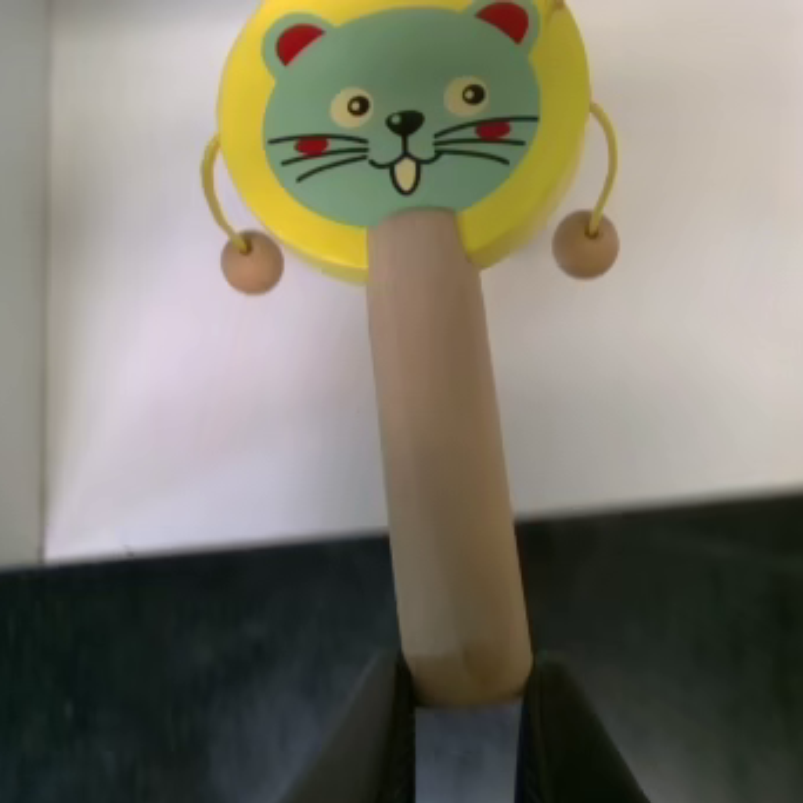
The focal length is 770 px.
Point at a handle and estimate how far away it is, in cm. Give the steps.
Location: (459, 588)
Opposite edges: (415, 212), (472, 702)
Apparent size = sqrt((472 - 415)**2 + (702 - 212)**2) = 493 px
Real size ~ 5.4 cm
Depth = focal length * real size / apparent size = 770 * 5.4 / 493 = 8.4 cm
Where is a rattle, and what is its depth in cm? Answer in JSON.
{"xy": [407, 106], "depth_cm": 8.9}
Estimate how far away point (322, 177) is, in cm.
8.9
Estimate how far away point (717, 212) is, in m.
0.191
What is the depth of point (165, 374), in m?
0.184
